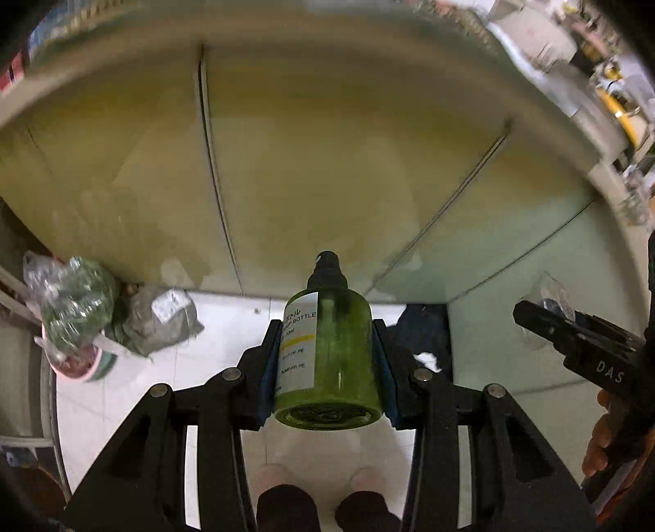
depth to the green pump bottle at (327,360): 7.7 cm
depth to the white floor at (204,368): 60.2 cm
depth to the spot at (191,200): 31.9 cm
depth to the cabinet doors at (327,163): 27.4 cm
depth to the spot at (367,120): 21.9 cm
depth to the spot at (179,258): 47.8 cm
